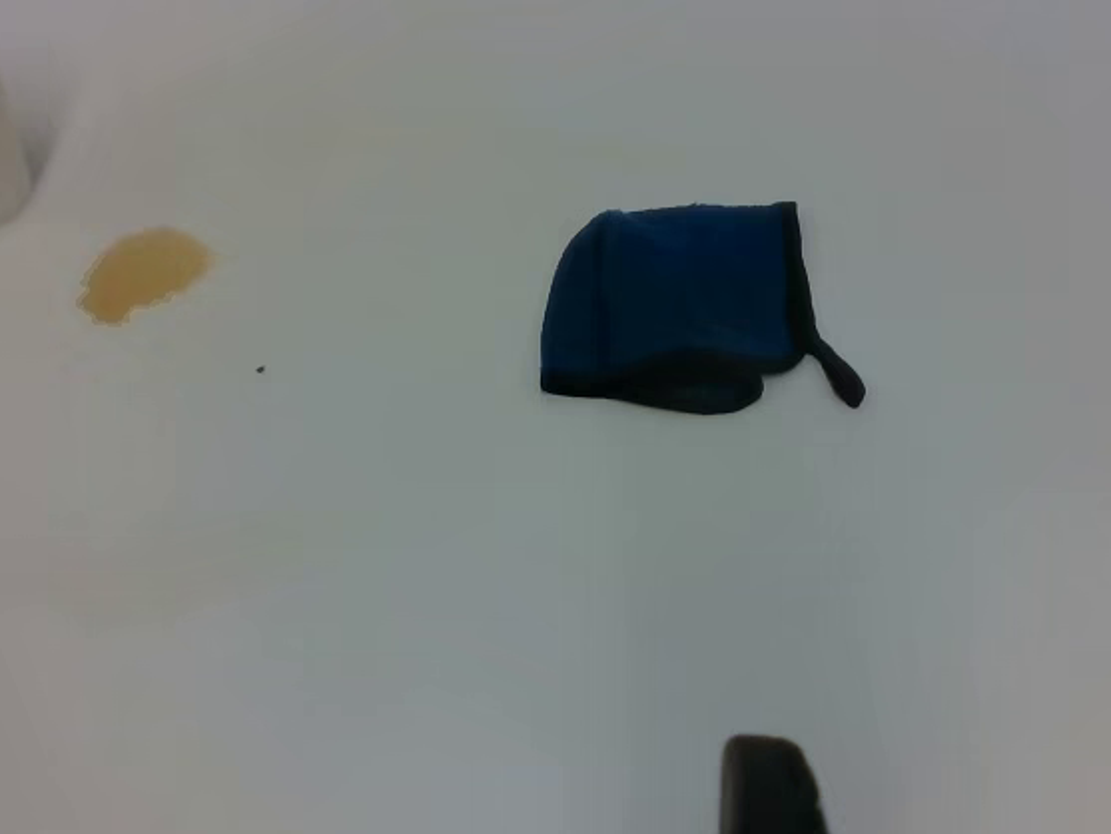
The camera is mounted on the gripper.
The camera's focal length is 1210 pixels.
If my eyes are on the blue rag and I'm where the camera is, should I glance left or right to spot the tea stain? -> Left
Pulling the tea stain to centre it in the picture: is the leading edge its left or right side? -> Right
